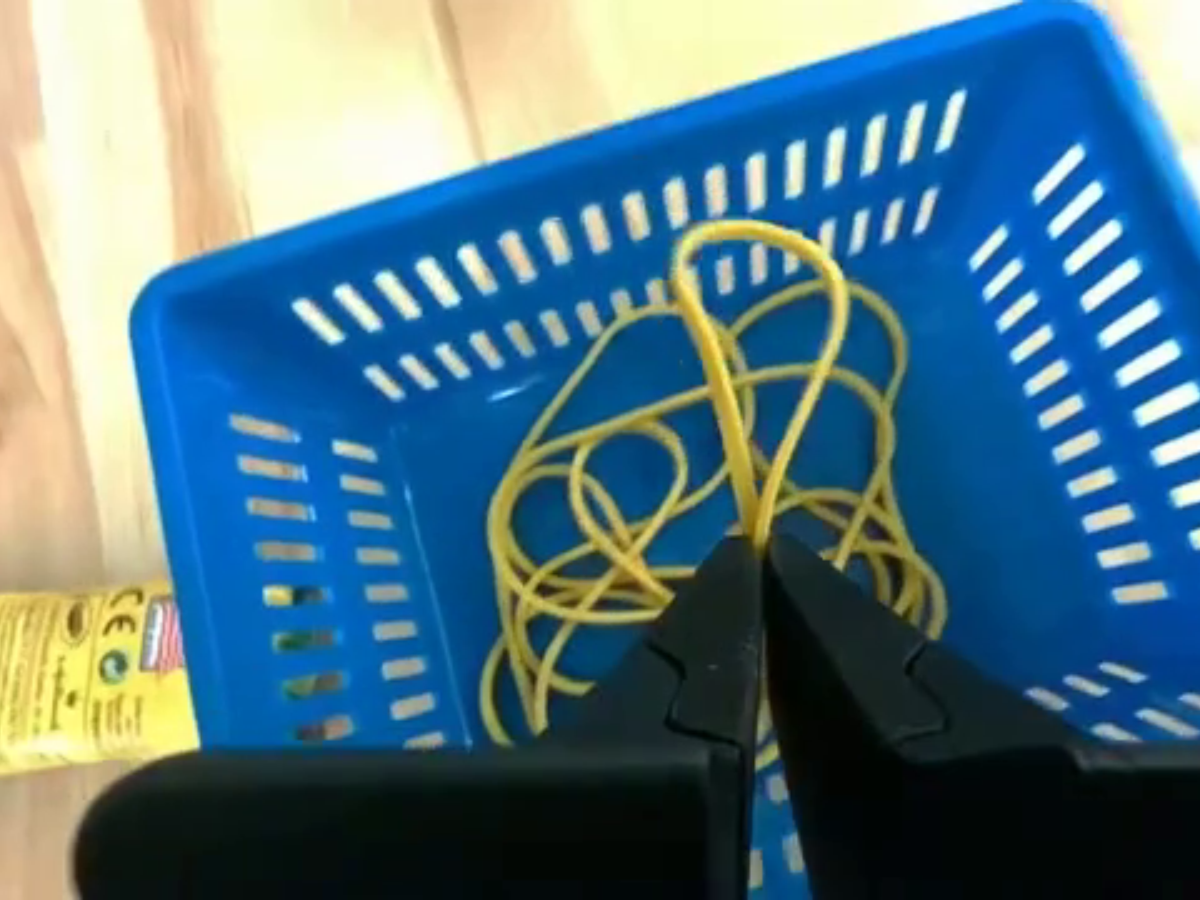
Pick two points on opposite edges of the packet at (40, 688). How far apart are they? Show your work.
Actual size ≈ 3.1 cm
Edges: (29, 595), (50, 769)
Size in pixels = √((50 - 29)² + (769 - 595)²) = 175 px
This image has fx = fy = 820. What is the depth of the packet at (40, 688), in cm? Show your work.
Distance from the camera = focal length · actual size / size in pixels = 820 · 3.1 / 175 = 14.5 cm
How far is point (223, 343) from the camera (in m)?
0.12
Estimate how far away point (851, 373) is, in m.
0.16
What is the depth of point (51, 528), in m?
0.17
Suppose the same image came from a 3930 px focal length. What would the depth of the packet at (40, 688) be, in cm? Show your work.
Distance from the camera = focal length · actual size / size in pixels = 3930 · 3.1 / 175 = 69.6 cm
